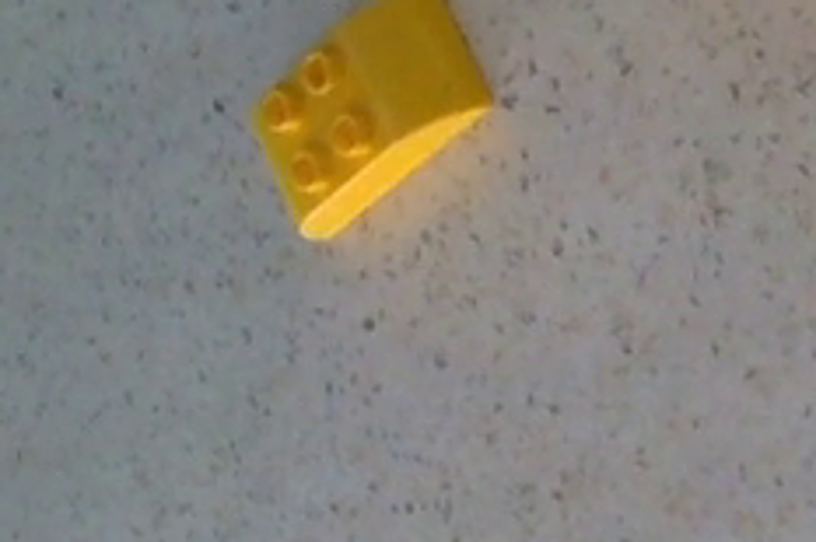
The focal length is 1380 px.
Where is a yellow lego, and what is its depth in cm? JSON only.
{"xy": [390, 89], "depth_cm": 30.1}
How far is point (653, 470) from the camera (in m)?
0.296
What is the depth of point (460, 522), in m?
0.332
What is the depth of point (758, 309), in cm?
27.5
